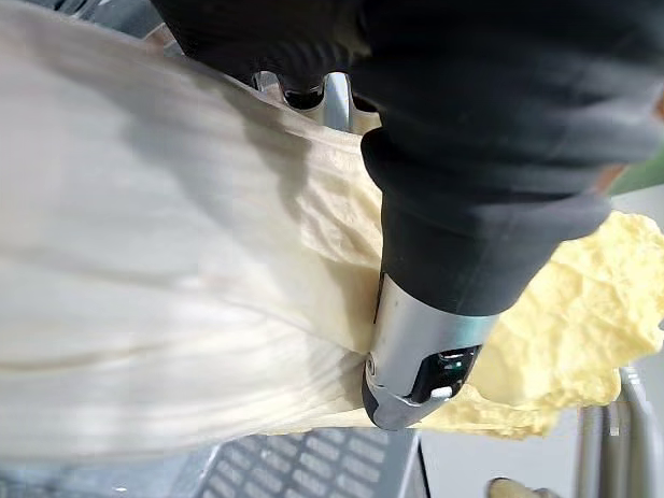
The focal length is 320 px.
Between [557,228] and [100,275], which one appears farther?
[100,275]

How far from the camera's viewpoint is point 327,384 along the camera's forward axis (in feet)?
0.316

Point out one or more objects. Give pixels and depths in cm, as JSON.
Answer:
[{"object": "white stalk", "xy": [153, 256], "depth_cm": 9.7}]

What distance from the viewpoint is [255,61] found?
9.5 cm

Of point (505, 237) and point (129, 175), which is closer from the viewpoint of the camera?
point (505, 237)

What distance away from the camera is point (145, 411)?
9.7 cm

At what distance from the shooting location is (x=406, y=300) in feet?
0.243

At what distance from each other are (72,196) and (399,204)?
0.089m

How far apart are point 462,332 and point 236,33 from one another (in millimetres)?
90

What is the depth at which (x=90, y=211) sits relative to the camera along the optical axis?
0.093 m

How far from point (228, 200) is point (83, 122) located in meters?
0.045

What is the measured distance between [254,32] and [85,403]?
0.357 ft

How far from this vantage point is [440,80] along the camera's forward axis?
0.050m

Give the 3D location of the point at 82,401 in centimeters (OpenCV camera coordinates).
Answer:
(-7.0, 4.3, 9.3)

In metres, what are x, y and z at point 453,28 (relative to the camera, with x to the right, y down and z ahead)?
(0.017, -0.032, 0.047)

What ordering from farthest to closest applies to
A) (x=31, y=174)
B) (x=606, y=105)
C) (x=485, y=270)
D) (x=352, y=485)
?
(x=352, y=485)
(x=31, y=174)
(x=485, y=270)
(x=606, y=105)

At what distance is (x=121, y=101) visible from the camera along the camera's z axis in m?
0.100

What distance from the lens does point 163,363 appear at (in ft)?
0.310
